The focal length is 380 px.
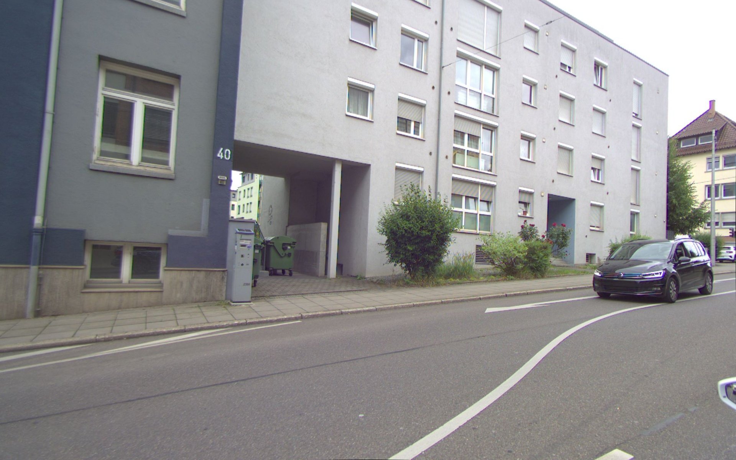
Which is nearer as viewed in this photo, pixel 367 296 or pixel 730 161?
pixel 367 296

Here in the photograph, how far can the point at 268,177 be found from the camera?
70.3 ft

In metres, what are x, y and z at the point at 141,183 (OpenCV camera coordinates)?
(-5.14, -1.05, 8.44)

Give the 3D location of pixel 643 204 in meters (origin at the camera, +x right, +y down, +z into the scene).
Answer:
(18.33, -1.85, 25.36)

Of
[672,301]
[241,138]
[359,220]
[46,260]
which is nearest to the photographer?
[46,260]

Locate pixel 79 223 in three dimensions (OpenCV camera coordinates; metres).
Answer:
(-6.11, -0.19, 7.92)

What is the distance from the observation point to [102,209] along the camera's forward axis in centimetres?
811

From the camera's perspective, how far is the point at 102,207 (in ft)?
26.6

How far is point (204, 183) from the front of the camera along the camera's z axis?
911cm

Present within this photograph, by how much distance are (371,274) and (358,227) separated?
6.13ft

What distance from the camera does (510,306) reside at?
28.7 ft

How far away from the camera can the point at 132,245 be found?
28.3 ft

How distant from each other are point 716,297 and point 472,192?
9422 mm

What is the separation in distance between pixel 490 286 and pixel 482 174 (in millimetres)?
7162

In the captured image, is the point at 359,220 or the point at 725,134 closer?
the point at 359,220

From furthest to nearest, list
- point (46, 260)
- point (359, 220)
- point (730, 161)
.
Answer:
point (730, 161) > point (359, 220) > point (46, 260)

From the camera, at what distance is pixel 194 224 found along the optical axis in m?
9.02

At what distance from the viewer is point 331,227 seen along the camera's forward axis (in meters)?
13.8

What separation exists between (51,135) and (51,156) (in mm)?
405

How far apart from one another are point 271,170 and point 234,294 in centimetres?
1029

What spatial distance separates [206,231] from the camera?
9.01 metres

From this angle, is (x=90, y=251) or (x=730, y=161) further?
(x=730, y=161)

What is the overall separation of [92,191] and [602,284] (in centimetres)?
1298
